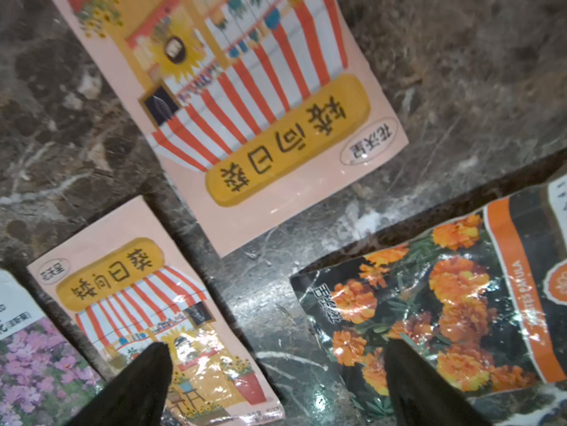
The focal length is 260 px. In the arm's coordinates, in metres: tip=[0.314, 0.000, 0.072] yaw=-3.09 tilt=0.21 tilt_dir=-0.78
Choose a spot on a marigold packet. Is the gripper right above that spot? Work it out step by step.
Marigold packet: pixel (517, 293)
Going straight down, the gripper lands at: (293, 264)
Error right in the picture ≈ 0.118 m
Error up in the picture ≈ -0.005 m
Picture right, in the arm's axes = (cos(yaw), sin(yaw)) = (cos(-3.09), sin(-3.09)) = (-0.999, -0.052)
Picture up, in the arm's axes = (-sin(yaw), cos(yaw)) = (0.052, -0.999)
Move = error right × picture right + error up × picture up = 0.118 × (-0.999, -0.052) + (-0.005) × (0.052, -0.999) = (-0.118, -0.001) m
Target = tip + move = (0.314, 0.000) + (-0.118, -0.001) = (0.196, -0.001) m
Length of the move = √((-0.118)² + (-0.001)²) = 0.118 m
Lined up (within 0.02 m)? 0.118 ≥ 0.02, so no
